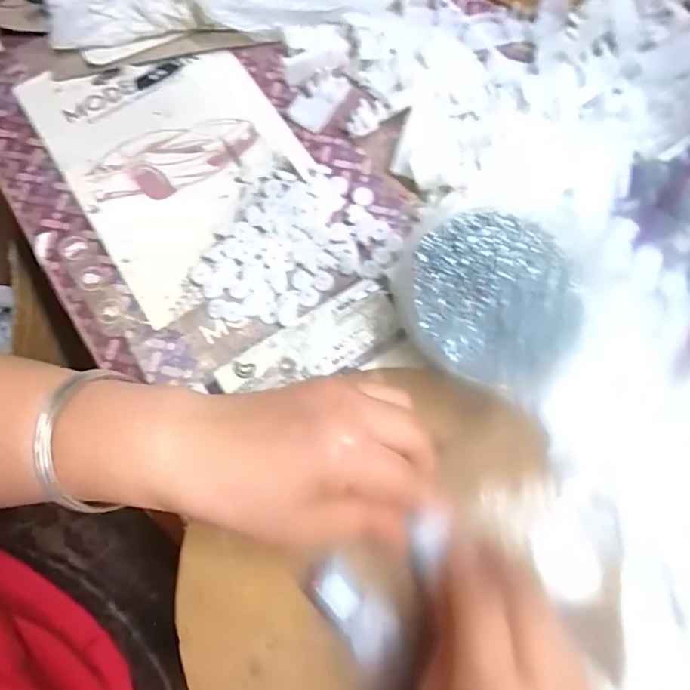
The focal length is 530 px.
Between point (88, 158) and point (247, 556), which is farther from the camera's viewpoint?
point (88, 158)

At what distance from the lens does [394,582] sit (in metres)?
0.28

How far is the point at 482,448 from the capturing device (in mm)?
295

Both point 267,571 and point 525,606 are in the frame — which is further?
point 267,571

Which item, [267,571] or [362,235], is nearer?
[267,571]

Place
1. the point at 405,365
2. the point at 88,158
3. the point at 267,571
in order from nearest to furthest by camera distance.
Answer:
the point at 267,571
the point at 405,365
the point at 88,158

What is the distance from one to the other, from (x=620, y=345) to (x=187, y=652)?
0.974ft

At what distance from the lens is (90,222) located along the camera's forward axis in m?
0.34

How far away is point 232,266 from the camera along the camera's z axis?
33.1 cm

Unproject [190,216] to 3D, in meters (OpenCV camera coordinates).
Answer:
(-0.100, -0.084, 0.343)

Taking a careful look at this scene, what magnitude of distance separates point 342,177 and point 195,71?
137mm

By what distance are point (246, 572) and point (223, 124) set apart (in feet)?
0.94

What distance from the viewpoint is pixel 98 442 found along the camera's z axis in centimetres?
22.7

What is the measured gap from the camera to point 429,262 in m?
0.28

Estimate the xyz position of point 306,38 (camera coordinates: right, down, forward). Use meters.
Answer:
(-0.027, -0.220, 0.379)

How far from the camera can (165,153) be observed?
358mm

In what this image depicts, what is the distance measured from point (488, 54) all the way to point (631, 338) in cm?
22.1

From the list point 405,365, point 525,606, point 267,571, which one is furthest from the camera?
point 405,365

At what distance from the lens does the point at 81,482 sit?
0.23 m

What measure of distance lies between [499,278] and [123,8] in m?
0.32

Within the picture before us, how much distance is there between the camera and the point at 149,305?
1.069 ft

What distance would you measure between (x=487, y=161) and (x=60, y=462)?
291mm

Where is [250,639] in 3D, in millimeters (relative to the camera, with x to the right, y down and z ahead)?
(-48, 150, 270)
